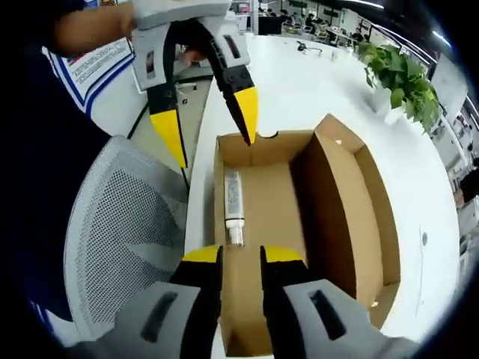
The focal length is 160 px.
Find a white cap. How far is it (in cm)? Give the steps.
Location: (235, 232)
Edges: (234, 226), (237, 246)
Size in the image = √((237 - 234)² + (246 - 226)²) = 20 px
True size ≈ 2.9 cm
Distance from the camera = focal length × true size / size in the image = 160 × 2.9 / 20 = 23.2 cm
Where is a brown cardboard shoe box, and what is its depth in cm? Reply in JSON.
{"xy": [316, 201], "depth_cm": 22.4}
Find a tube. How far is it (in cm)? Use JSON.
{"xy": [233, 190], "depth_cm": 24.4}
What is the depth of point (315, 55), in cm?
67.9
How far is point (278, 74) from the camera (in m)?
0.50
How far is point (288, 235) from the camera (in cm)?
22.9
